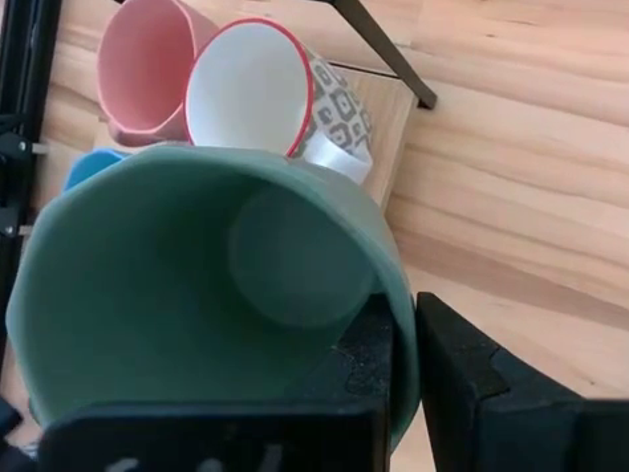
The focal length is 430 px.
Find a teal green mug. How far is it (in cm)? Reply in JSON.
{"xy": [211, 255], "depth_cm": 16.0}
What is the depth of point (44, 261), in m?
0.101
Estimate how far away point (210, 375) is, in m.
0.138
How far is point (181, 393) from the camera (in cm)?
12.7
